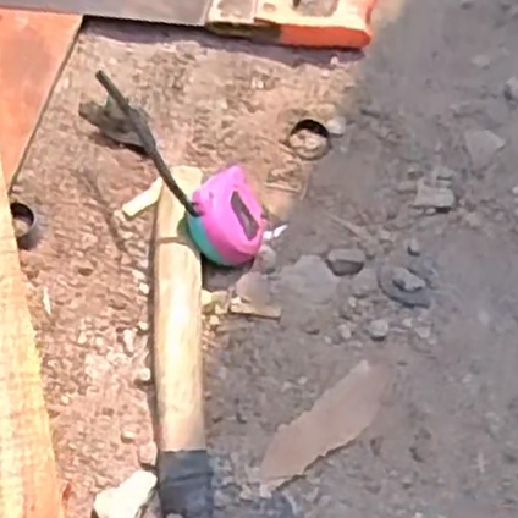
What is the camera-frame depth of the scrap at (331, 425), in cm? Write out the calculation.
Opposite edges: (259, 481), (389, 375)
Physical size across the line of sight ≈ 11.9 cm
Apparent size = sqrt((389 - 259)^2 + (481 - 375)^2) = 168 px
Focal length ≈ 870 px
Distance = focal length * physical size / apparent size = 870 * 11.9 / 168 = 61.6 cm
